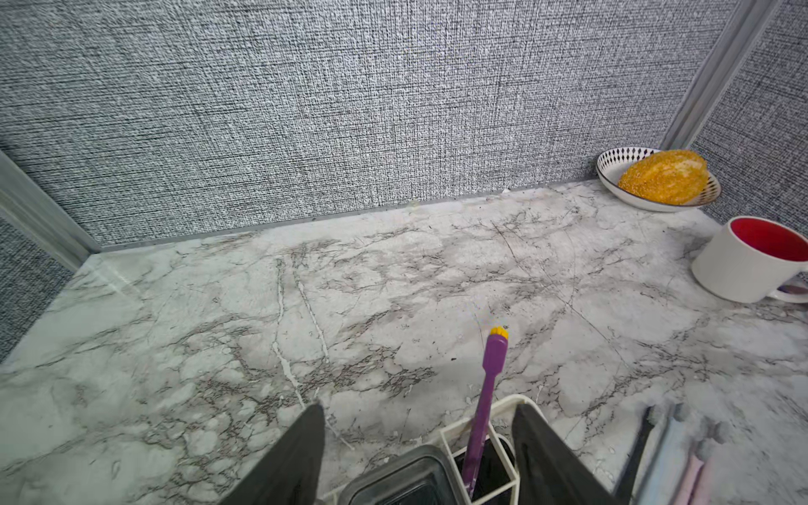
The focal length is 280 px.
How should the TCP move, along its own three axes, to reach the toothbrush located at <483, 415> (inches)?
Right 1.8 inches, down 3.3 inches and forward 2.3 inches
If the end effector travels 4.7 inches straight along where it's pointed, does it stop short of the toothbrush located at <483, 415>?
Nope
